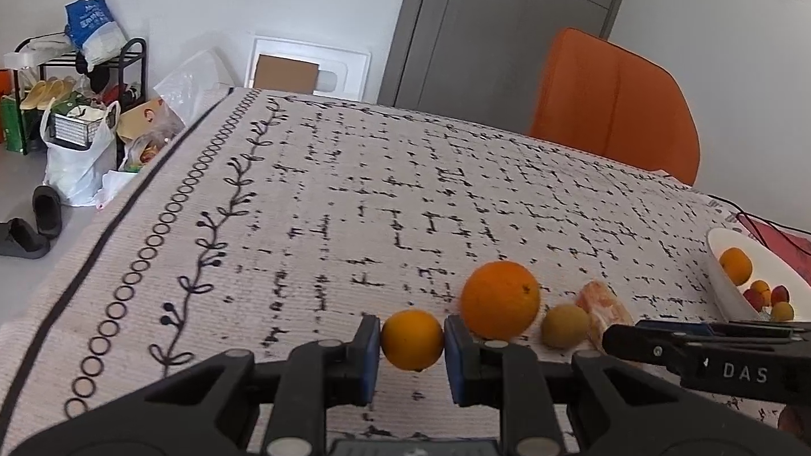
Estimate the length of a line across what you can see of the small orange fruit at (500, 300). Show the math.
Physical span ≈ 4.0 cm
Endpoints: (460, 300), (539, 300)
Span in the image = 539 − 460 = 79 px
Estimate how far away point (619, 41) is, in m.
1.521
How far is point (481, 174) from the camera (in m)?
0.376
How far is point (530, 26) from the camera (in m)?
1.548
